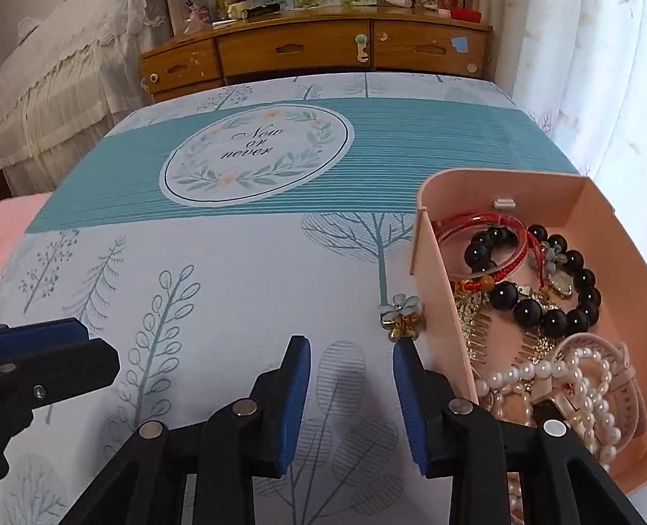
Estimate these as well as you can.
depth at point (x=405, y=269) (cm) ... 18.2
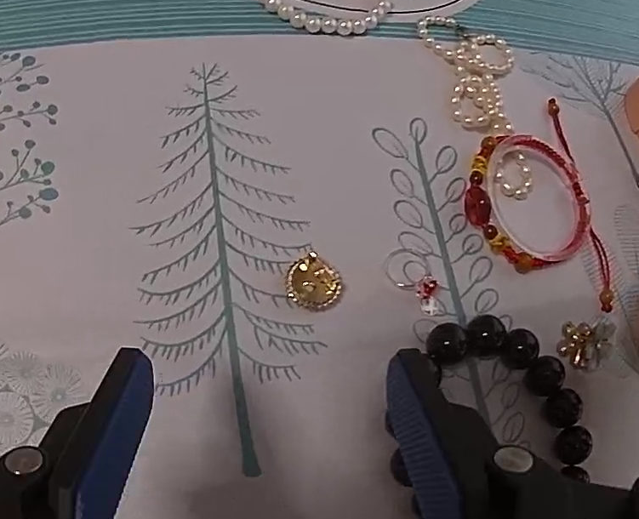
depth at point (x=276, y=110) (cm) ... 21.0
